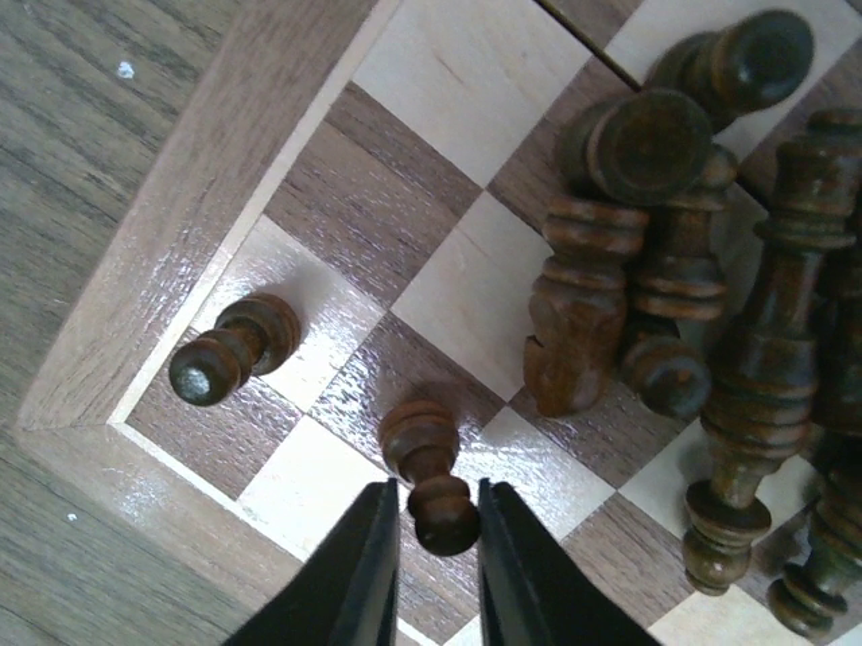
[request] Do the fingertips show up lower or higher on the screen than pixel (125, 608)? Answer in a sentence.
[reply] In the image, the fingertips appear higher than pixel (125, 608).
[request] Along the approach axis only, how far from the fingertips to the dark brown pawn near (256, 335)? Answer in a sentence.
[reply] Looking down the gripper's axis, the fingertips are behind the dark brown pawn near (256, 335) by 1.4 centimetres.
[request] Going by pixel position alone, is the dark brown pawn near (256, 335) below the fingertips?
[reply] No.
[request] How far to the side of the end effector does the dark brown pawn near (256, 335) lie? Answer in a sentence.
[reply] To line the gripper up with the dark brown pawn near (256, 335), it needs to move 3.3 centimetres left.
